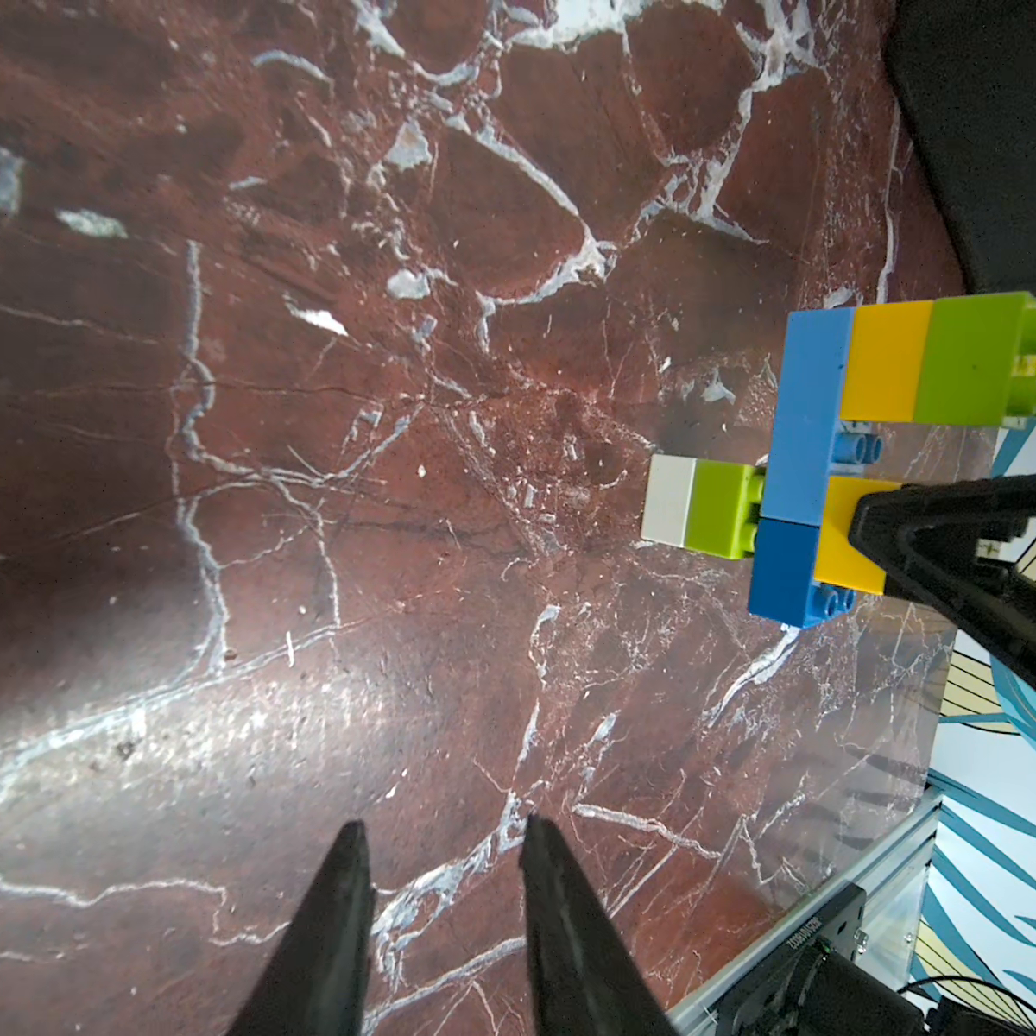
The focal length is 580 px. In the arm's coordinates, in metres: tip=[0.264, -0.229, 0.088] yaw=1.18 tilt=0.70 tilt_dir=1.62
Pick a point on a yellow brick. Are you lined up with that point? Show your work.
Yellow brick: at (888, 332)
Spot straight below the gripper: (277, 678)
Gap right in the image: about 0.168 m
Gap up in the image: about 0.085 m
Image right, in the arm's axes = (cos(yaw), sin(yaw)) = (cos(1.18), sin(1.18)) = (0.381, 0.925)
Image up, in the arm's axes = (-sin(yaw), cos(yaw)) = (-0.925, 0.381)
Move = gap right * image right + gap up * image up = 0.168 * (0.381, 0.925) + 0.085 * (-0.925, 0.381) = (-0.015, 0.188) m
Goal = tip + move = (0.264, -0.229) + (-0.015, 0.188) = (0.249, -0.041) m
Distance to move = sqrt((-0.015)^2 + 0.188^2) = 0.189 m
Lined up (within 0.02 m)? 0.189 >= 0.02, so no
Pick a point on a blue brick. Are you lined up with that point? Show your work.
Blue brick: at (785, 598)
Spot straight below the gripper: (277, 678)
Gap right in the image: about 0.158 m
Gap up in the image: about 0.003 m
Image right, in the arm's axes = (cos(yaw), sin(yaw)) = (cos(1.18), sin(1.18)) = (0.381, 0.925)
Image up, in the arm's axes = (-sin(yaw), cos(yaw)) = (-0.925, 0.381)
Move = gap right * image right + gap up * image up = 0.158 * (0.381, 0.925) + 0.003 * (-0.925, 0.381) = (0.057, 0.147) m
Goal = tip + move = (0.264, -0.229) + (0.057, 0.147) = (0.321, -0.082) m
Distance to move = sqrt(0.057^2 + 0.147^2) = 0.158 m
Lined up (within 0.02 m)? 0.158 >= 0.02, so no
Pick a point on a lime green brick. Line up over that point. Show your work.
Lime green brick: at (992, 332)
Spot straight below the gripper: (277, 678)
Gap right in the image: about 0.172 m
Gap up in the image: about 0.084 m
Image right, in the arm's axes = (cos(yaw), sin(yaw)) = (cos(1.18), sin(1.18)) = (0.381, 0.925)
Image up, in the arm's axes = (-sin(yaw), cos(yaw)) = (-0.925, 0.381)
Move = gap right * image right + gap up * image up = 0.172 * (0.381, 0.925) + 0.084 * (-0.925, 0.381) = (-0.012, 0.191) m
Goal = tip + move = (0.264, -0.229) + (-0.012, 0.191) = (0.252, -0.038) m
Distance to move = sqrt((-0.012)^2 + 0.191^2) = 0.191 m
Lined up before moving (within 0.02 m)? 0.191 >= 0.02, so no
